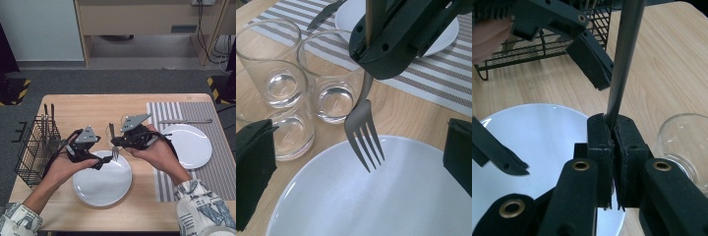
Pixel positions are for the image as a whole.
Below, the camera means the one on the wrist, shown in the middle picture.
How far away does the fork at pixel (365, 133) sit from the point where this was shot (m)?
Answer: 0.152
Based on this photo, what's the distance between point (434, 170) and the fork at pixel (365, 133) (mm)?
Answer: 103
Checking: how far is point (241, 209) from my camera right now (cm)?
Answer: 6.5
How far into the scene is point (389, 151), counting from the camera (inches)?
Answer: 8.7
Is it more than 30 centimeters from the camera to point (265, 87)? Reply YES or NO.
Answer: NO
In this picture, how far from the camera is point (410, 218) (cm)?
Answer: 19.8
